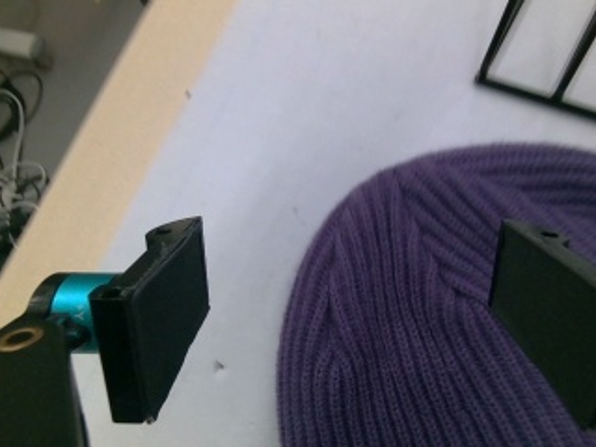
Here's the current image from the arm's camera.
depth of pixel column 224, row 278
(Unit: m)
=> 0.208 meters.
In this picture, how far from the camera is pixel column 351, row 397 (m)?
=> 0.157 meters.
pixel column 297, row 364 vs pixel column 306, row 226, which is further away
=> Pixel column 306, row 226.
